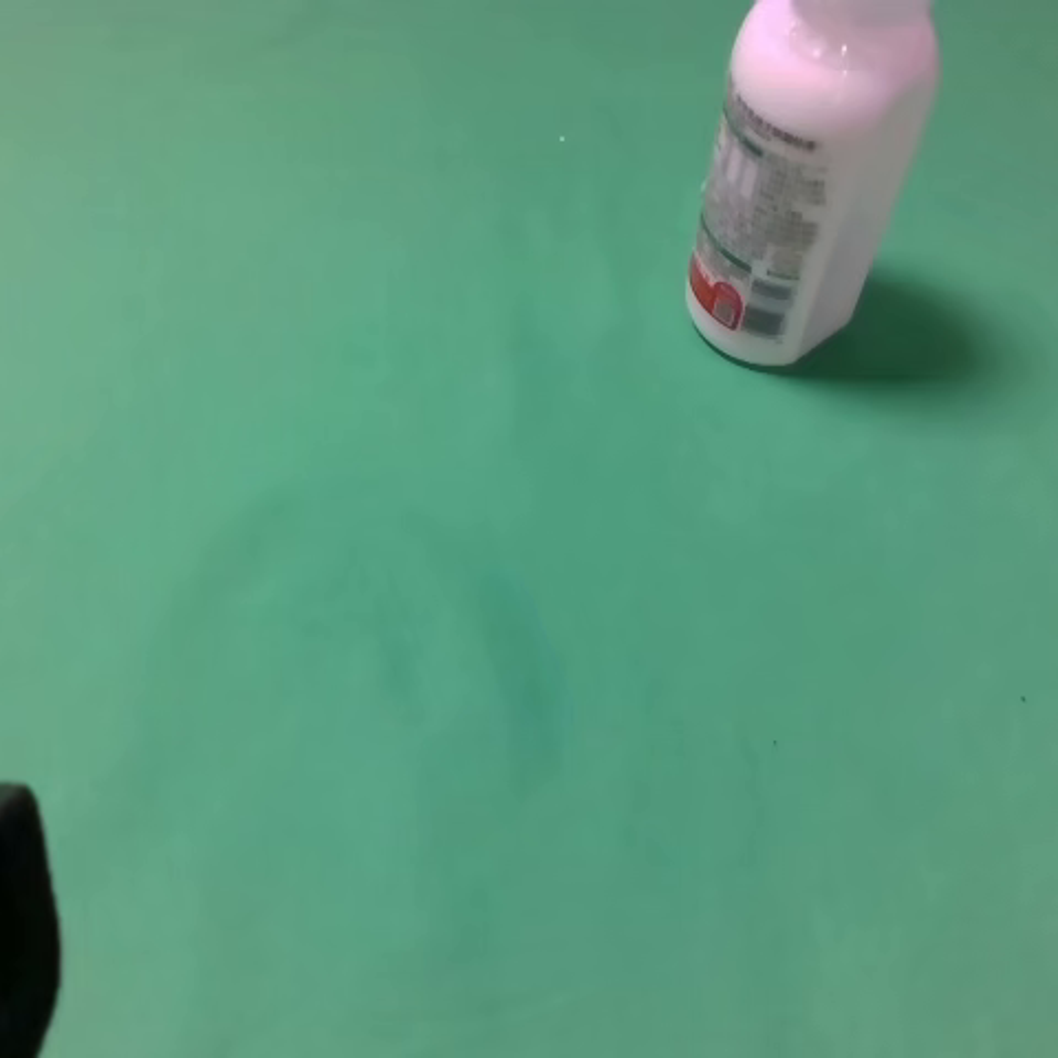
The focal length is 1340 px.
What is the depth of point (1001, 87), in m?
0.535
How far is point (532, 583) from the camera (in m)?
0.404
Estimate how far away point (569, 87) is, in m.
0.525
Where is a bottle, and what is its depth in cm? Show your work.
Position in the image: (807, 186)
Endpoints: (710, 157), (898, 194)
Apparent span = √((898 − 710)² + (194 − 157)²) = 192 px
Actual span ≈ 5.6 cm
Depth = focal length × actual span ÷ apparent span = 1340 × 5.6 ÷ 192 = 39.1 cm
